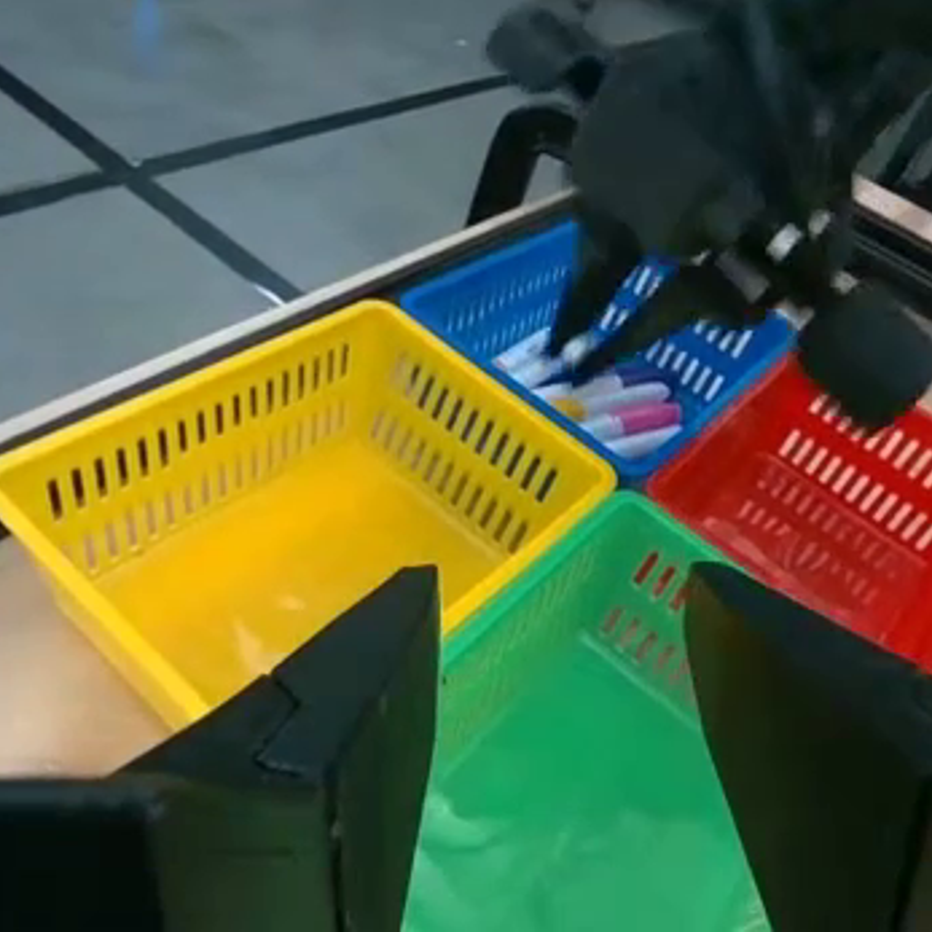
Query: If this photo were mirrored side-to-side, on which side of centre would the red basket located at (871, 519) be: left or right?
Result: left
Query: If the two vertical halves of the frame changed places, would the part of the red basket located at (871, 519) be found to the right of the centre line?
Result: no
